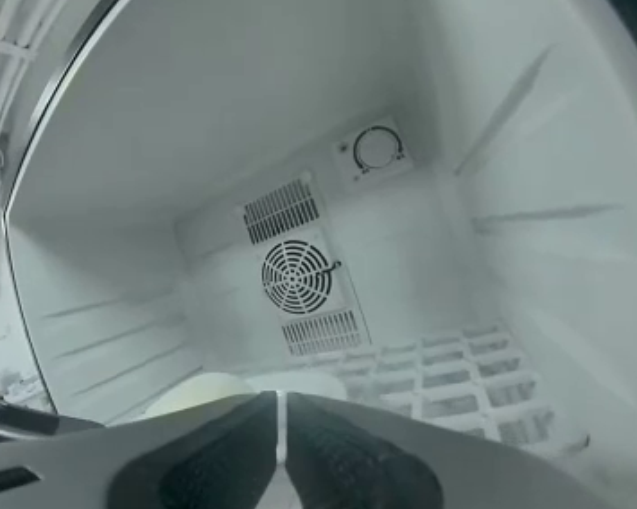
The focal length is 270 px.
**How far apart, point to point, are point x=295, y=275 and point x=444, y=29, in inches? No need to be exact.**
They're about 9 in apart.

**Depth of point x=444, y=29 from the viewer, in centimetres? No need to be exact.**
Roughly 10 cm.

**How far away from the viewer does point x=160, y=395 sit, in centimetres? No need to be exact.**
I'd say 26 cm.

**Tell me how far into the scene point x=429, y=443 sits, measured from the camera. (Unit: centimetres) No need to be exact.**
The depth is 7 cm.

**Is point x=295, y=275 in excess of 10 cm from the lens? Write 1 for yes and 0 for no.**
1

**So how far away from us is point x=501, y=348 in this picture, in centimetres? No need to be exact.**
Maybe 16 cm.

